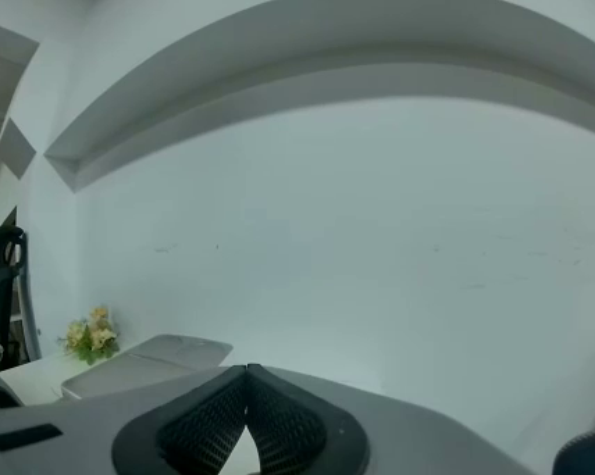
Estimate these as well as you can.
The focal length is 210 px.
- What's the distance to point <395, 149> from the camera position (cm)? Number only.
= 38.5
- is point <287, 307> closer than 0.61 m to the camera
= yes
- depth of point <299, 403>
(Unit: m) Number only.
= 0.067
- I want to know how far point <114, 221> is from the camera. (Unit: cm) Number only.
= 50.8
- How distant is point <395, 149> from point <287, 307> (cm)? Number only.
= 36.4
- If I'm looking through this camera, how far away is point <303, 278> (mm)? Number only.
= 397
